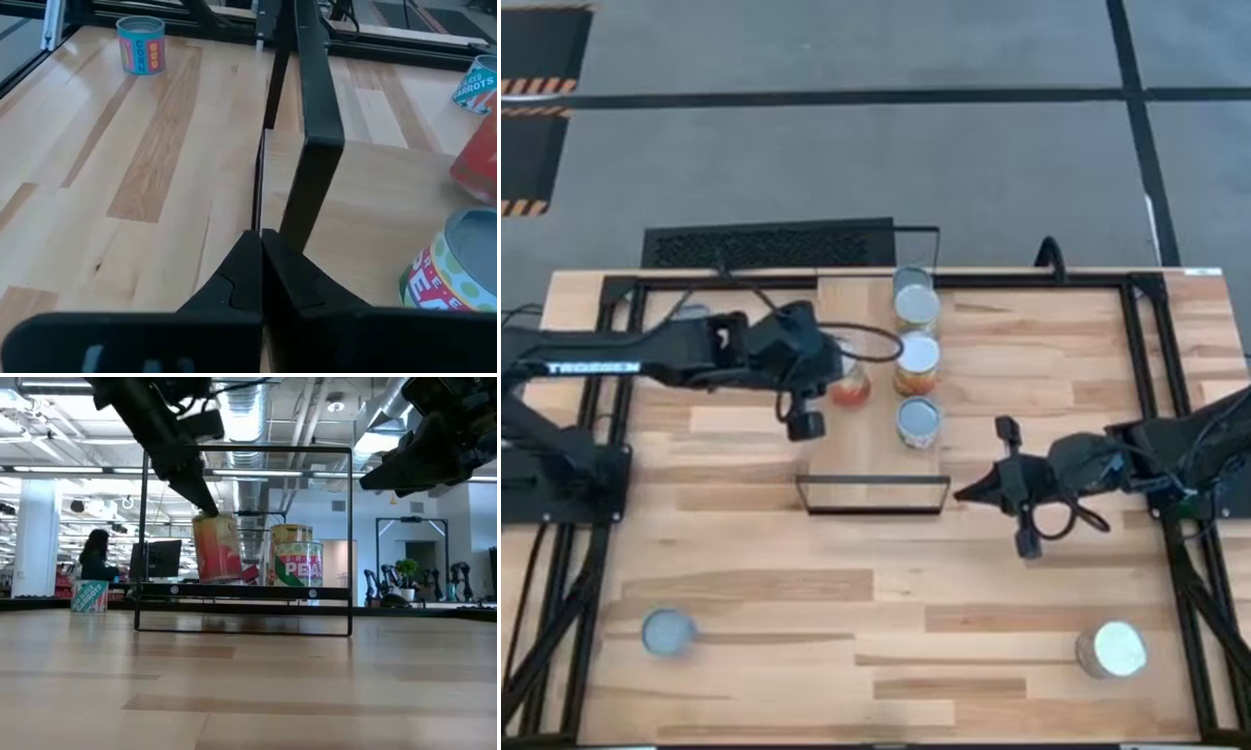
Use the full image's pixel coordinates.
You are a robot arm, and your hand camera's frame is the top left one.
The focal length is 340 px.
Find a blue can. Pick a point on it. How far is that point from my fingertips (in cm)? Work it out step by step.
Where the fingertips would meet: at (256, 247), depth ≈ 10.9 cm
Blue can: at (141, 43), depth ≈ 45.0 cm
Forward = object depth - fingertip depth = 45.0 - 10.9 = 34.1 cm
Right of the fingertips ≈ -12.1 cm
Down from the fingertips ≈ -21.2 cm
Total distance = sqrt(forward^2 + right^2 + down^2) = sqrt(34.1^2 + (-12.1)^2 + (-21.2)^2) = 41.9 cm
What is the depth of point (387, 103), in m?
0.48
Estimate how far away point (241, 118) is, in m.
0.42
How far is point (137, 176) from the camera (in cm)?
33.3
